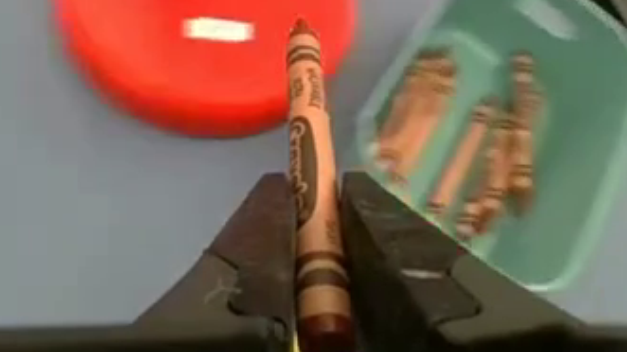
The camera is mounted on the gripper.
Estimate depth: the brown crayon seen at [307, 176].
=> 10.6 centimetres
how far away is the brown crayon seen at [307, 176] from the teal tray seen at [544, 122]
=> 27.3 centimetres
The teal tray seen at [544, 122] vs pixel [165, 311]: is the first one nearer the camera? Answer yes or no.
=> No
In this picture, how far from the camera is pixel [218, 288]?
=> 6.8 centimetres
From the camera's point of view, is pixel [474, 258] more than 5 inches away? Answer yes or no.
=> No
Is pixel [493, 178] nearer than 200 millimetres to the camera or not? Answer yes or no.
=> No
